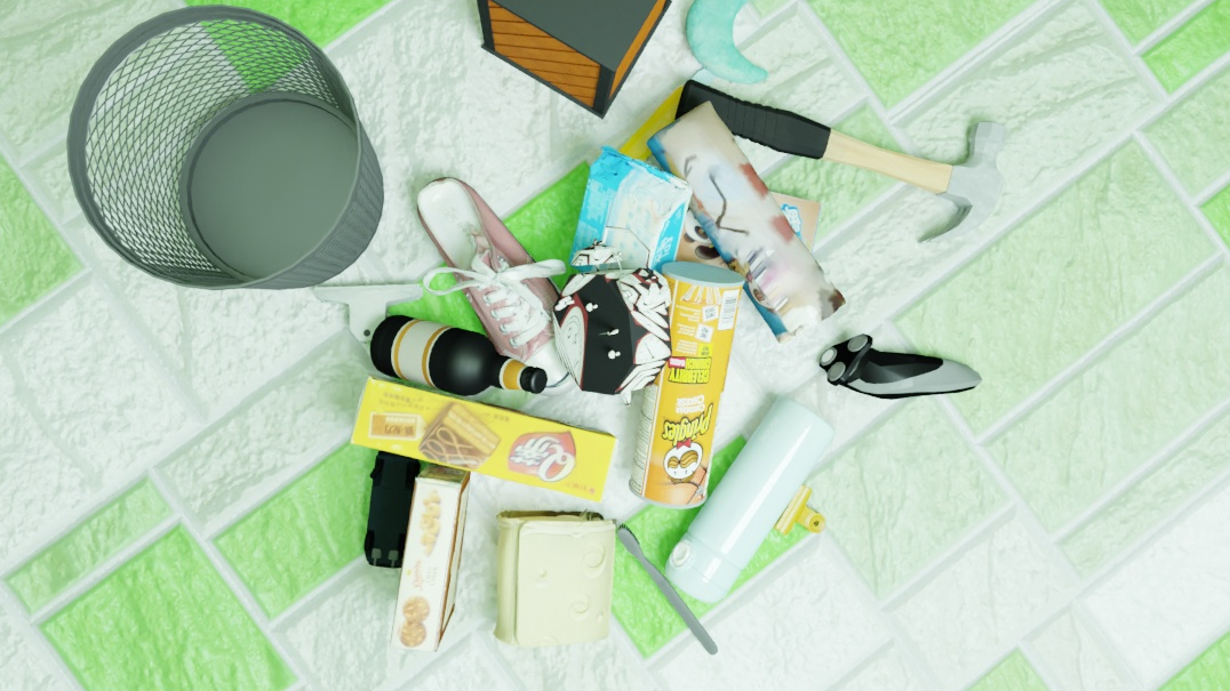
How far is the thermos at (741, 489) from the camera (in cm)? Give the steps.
Edges: (810, 409), (683, 593)
True span across the view ~ 21.3 cm
Apparent span = sqrt((810 - 683)**2 + (593 - 409)**2) = 224 px
Focal length ~ 1050 px
Depth = focal length * true span / apparent span = 1050 * 21.3 / 224 = 99.8 cm
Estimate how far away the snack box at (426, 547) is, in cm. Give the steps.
Edges: (442, 467), (418, 650)
True span across the view ~ 16.6 cm
Apparent span = sqrt((442 - 418)**2 + (650 - 467)**2) = 185 px
Depth = focal length * true span / apparent span = 1050 * 16.6 / 185 = 94.2 cm
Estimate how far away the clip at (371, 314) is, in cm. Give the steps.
Edges: (313, 293), (423, 290)
True span across the view ~ 10.7 cm
Apparent span = sqrt((423 - 313)**2 + (293 - 290)**2) = 110 px
Depth = focal length * true span / apparent span = 1050 * 10.7 / 110 = 102.1 cm
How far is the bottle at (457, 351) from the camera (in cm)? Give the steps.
Edges: (370, 338), (547, 382)
True span across the view ~ 16.4 cm
Apparent span = sqrt((547 - 370)**2 + (382 - 338)**2) = 182 px
Depth = focal length * true span / apparent span = 1050 * 16.4 / 182 = 94.6 cm
